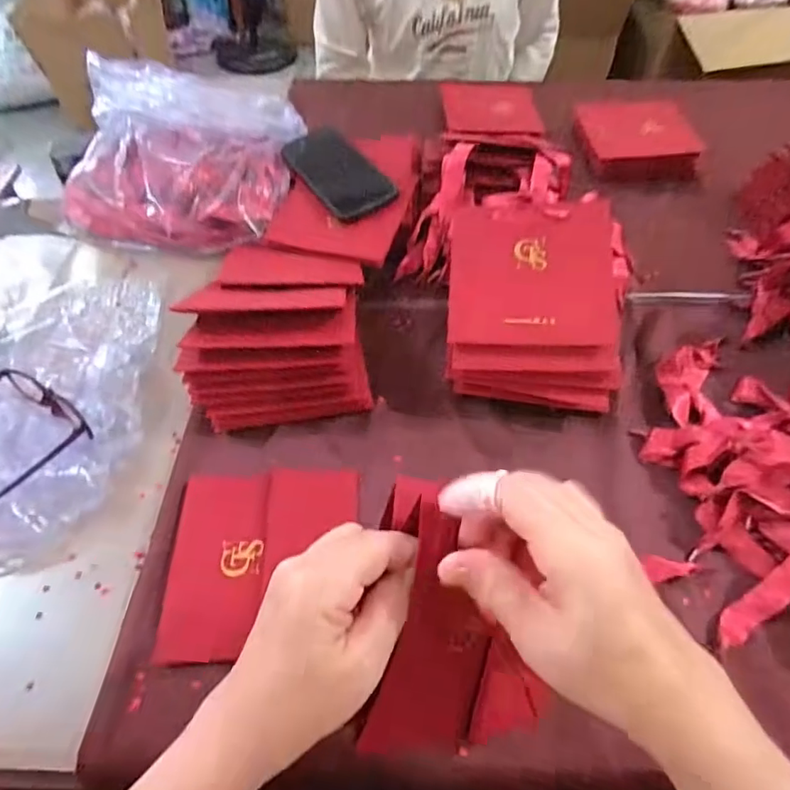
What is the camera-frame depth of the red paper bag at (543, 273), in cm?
47.4
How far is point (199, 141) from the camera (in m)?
0.60
